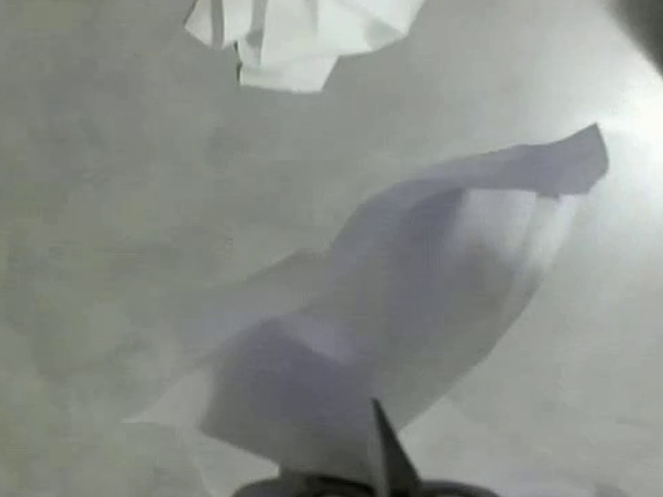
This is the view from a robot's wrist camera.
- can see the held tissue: True.
